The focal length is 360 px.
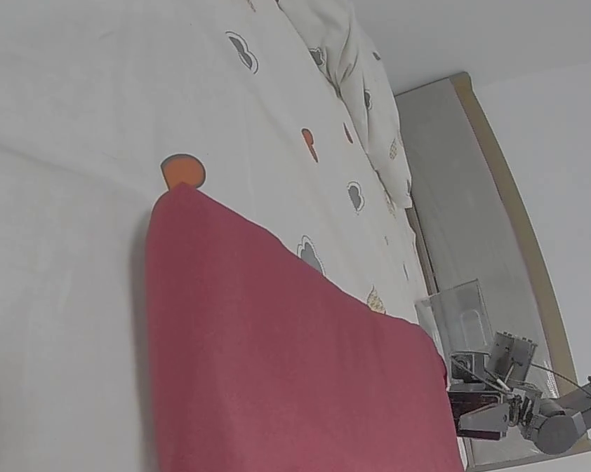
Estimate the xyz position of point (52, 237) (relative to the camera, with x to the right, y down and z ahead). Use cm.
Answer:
(-7.7, -0.3, 10.7)

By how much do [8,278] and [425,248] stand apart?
1.261 metres

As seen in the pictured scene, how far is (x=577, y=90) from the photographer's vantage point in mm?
1347

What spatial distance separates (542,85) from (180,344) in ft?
6.148

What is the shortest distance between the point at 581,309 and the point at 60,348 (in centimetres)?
142.5

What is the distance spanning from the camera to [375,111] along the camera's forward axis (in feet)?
2.495

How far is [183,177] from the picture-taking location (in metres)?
0.183

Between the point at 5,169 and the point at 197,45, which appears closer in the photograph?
the point at 5,169

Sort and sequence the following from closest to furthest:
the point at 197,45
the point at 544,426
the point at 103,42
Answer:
the point at 103,42 → the point at 197,45 → the point at 544,426

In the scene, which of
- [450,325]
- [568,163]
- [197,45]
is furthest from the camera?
[568,163]

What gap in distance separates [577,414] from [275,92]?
19.31 inches

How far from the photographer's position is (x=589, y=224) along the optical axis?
3.718 ft

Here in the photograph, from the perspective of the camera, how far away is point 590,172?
1205mm

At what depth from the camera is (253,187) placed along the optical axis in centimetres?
25.0

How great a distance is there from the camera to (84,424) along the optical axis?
8.7cm

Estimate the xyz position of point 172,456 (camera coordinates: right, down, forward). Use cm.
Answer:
(-3.7, 6.0, 8.8)

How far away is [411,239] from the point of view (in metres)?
1.161

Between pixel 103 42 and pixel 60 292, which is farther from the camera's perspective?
pixel 103 42

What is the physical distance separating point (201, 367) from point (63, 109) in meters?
0.111

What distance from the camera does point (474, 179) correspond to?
1.240 m

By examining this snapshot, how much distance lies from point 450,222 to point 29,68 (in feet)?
4.167

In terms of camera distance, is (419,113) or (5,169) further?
(419,113)

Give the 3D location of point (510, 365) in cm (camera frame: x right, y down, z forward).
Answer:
(26.0, 14.3, 37.4)
